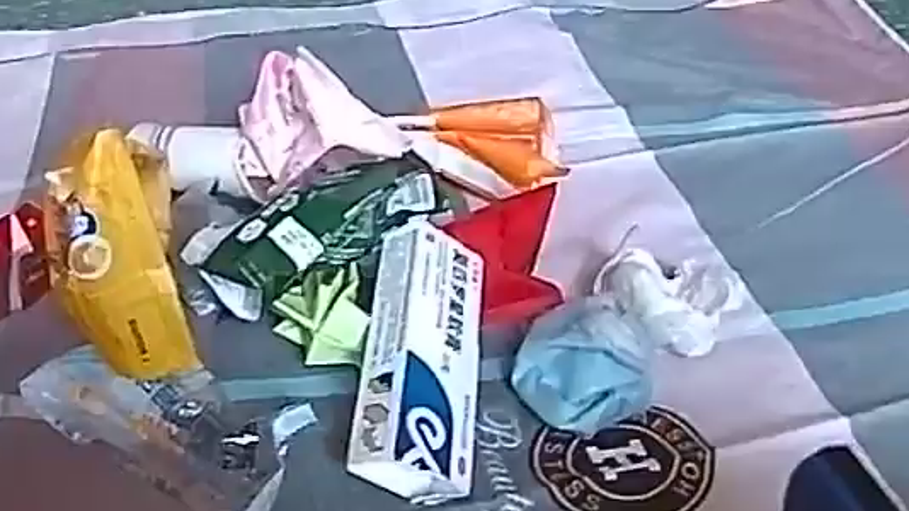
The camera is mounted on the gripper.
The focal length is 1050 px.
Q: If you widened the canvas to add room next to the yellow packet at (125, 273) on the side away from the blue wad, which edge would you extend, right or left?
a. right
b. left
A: b. left
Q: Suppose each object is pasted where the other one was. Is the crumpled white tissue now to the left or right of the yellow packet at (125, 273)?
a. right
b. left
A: b. left
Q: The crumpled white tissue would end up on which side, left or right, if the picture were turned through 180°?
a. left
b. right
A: a. left
